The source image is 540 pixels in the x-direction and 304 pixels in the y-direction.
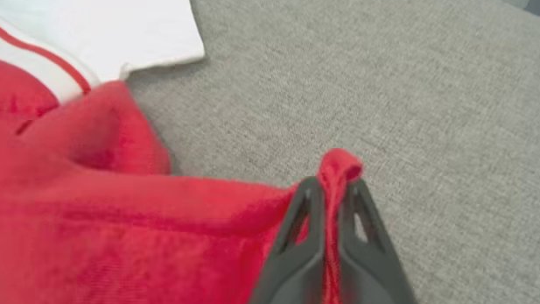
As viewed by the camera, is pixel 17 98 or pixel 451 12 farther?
pixel 451 12

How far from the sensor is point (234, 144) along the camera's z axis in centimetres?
16.4

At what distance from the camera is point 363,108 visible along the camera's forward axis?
169 millimetres

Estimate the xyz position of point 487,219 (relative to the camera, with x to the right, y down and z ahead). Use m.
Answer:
(0.074, 0.023, 0.140)

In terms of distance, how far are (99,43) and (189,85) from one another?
1.57 inches

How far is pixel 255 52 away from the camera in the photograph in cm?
18.8

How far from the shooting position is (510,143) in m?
0.15

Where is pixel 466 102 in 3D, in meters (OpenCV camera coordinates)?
(0.079, -0.020, 0.167)

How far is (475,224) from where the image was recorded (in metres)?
0.14

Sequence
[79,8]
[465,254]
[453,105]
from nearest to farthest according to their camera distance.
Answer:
1. [465,254]
2. [453,105]
3. [79,8]

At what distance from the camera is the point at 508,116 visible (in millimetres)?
162

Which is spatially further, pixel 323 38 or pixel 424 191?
pixel 323 38

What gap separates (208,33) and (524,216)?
147 millimetres

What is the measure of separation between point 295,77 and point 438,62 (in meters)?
0.06

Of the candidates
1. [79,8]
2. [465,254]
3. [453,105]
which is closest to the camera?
[465,254]

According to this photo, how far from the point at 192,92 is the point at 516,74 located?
0.446 ft

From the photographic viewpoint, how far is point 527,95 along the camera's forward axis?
16.8cm

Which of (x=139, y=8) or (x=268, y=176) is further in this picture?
(x=139, y=8)

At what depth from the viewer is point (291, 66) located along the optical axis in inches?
7.18

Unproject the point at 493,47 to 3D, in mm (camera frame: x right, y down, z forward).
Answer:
(100, -46, 184)

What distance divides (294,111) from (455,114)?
63 mm

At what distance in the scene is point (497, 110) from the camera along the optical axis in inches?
6.45

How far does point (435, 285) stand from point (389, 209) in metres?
0.03
